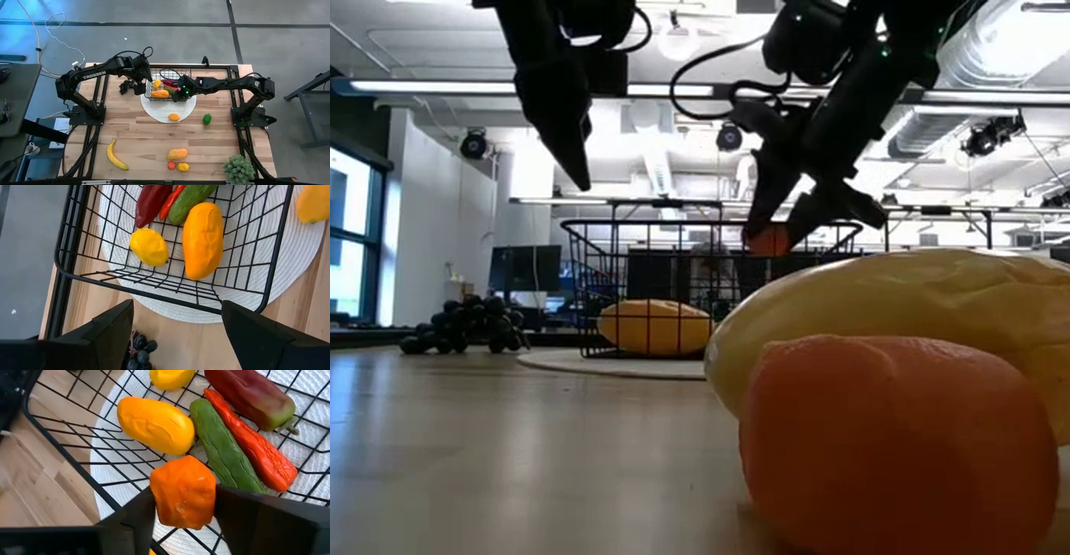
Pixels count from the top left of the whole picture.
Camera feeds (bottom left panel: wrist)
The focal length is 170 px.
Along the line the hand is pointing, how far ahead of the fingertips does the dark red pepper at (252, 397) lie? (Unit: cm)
9.6 centimeters
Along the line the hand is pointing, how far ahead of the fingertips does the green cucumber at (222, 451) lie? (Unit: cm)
7.3 centimeters
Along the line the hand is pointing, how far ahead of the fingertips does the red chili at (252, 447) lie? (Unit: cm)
7.0 centimeters
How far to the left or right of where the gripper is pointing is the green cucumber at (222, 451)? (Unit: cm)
4.6 centimeters to the right
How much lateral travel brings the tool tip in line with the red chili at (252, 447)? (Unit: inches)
2.9 inches to the right
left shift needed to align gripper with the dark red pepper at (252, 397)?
No
